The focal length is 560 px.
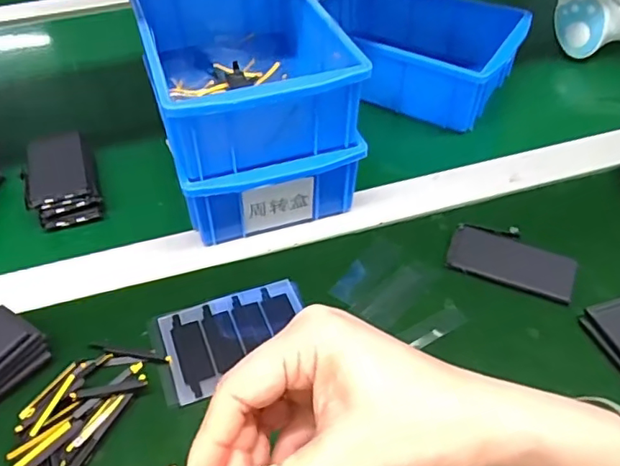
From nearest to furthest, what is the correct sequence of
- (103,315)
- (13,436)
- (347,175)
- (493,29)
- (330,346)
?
(330,346) → (13,436) → (103,315) → (347,175) → (493,29)

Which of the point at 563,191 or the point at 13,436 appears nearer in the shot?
the point at 13,436

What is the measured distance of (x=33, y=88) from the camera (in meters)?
0.609

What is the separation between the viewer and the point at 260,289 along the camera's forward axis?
395 mm

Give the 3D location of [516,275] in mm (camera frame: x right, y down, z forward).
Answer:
(149, 31, 408)

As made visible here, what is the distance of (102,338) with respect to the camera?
366 mm

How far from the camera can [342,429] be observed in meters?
0.196

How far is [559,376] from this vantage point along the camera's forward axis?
356 mm

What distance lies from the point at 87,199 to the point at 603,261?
397 millimetres

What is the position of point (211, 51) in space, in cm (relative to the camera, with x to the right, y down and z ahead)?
(-8.0, -14.7, 46.4)

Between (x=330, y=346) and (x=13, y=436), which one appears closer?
(x=330, y=346)

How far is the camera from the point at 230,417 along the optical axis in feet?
0.672

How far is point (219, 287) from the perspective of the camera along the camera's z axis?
398mm

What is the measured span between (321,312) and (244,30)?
1.214ft

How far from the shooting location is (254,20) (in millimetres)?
510

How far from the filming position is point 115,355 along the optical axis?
355mm

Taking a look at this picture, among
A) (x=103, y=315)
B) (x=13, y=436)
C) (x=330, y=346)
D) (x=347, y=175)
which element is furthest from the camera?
(x=347, y=175)

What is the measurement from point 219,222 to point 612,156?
343mm

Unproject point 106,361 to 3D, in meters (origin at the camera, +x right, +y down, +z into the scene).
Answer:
(-0.130, 0.082, 0.352)

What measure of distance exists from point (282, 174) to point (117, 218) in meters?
0.160

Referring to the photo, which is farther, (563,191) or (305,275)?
(563,191)

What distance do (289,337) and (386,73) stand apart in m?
0.383

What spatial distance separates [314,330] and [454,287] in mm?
218
